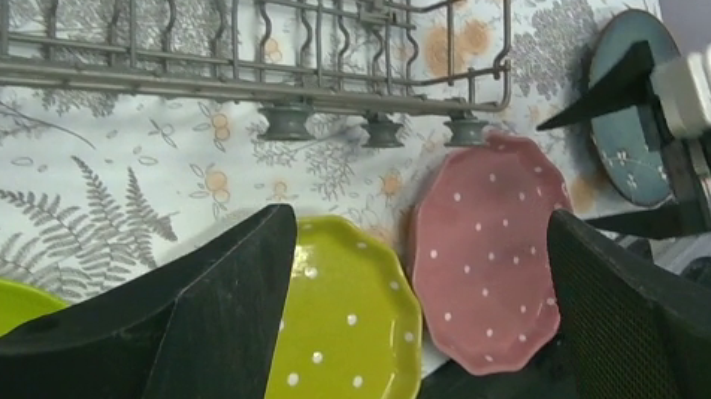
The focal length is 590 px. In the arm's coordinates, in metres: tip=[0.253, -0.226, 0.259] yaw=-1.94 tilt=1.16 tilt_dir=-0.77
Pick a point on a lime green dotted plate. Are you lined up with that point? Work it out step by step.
Lime green dotted plate: at (345, 374)
Spot straight below the gripper: (137, 217)
Error right in the image ≈ 0.137 m
Error up in the image ≈ -0.106 m
Image right, in the arm's axes = (cos(yaw), sin(yaw)) = (cos(-1.94), sin(-1.94)) = (-0.361, -0.933)
Image up, in the arm's axes = (-sin(yaw), cos(yaw)) = (0.933, -0.361)
Move = error right × image right + error up × image up = 0.137 × (-0.361, -0.933) + (-0.106) × (0.933, -0.361) = (-0.148, -0.090) m
Target = tip + move = (0.253, -0.226) + (-0.148, -0.090) = (0.105, -0.316) m
Length of the move = √((-0.148)² + (-0.090)²) = 0.173 m
Lined up (within 0.02 m)? 0.173 ≥ 0.02, so no
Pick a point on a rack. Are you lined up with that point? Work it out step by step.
Rack: at (292, 3)
Spot straight below the gripper: (137, 217)
Error right in the image ≈ 0.084 m
Error up in the image ≈ 0.141 m
Image right, in the arm's axes = (cos(yaw), sin(yaw)) = (cos(-1.94), sin(-1.94)) = (-0.361, -0.933)
Image up, in the arm's axes = (-sin(yaw), cos(yaw)) = (0.933, -0.361)
Move = error right × image right + error up × image up = 0.084 × (-0.361, -0.933) + 0.141 × (0.933, -0.361) = (0.101, -0.129) m
Target = tip + move = (0.253, -0.226) + (0.101, -0.129) = (0.354, -0.355) m
Length of the move = √(0.101² + (-0.129)²) = 0.164 m
Lined up (within 0.02 m)? 0.164 ≥ 0.02, so no
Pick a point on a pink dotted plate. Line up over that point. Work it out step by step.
Pink dotted plate: at (481, 217)
Spot straight below the gripper: (137, 217)
Error right in the image ≈ 0.263 m
Error up in the image ≈ 0.001 m
Image right, in the arm's axes = (cos(yaw), sin(yaw)) = (cos(-1.94), sin(-1.94)) = (-0.361, -0.933)
Image up, in the arm's axes = (-sin(yaw), cos(yaw)) = (0.933, -0.361)
Move = error right × image right + error up × image up = 0.263 × (-0.361, -0.933) + 0.001 × (0.933, -0.361) = (-0.094, -0.246) m
Target = tip + move = (0.253, -0.226) + (-0.094, -0.246) = (0.159, -0.472) m
Length of the move = √((-0.094)² + (-0.246)²) = 0.263 m
Lined up already (within 0.02 m)? 0.263 ≥ 0.02, so no
